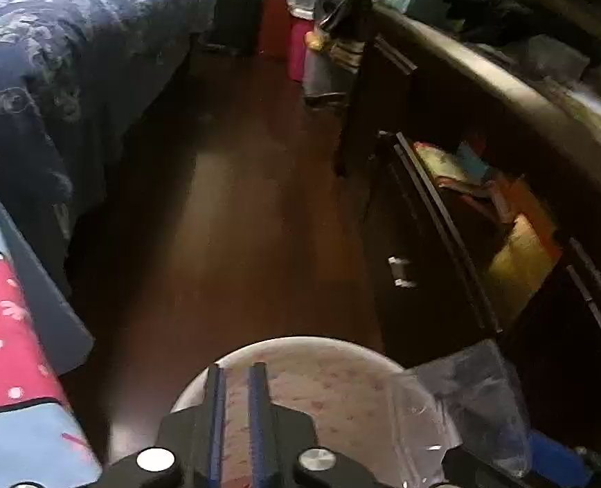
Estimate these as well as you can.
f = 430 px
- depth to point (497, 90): 21.3 in.
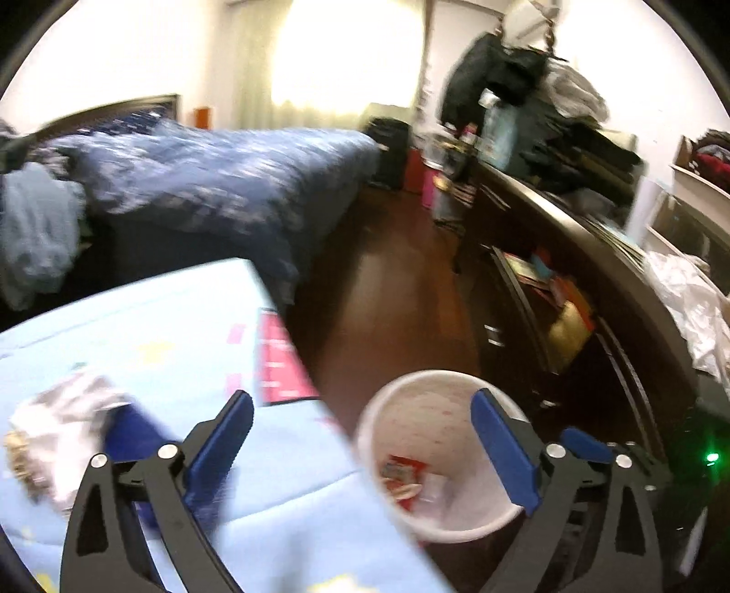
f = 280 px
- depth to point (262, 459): 6.5 in.
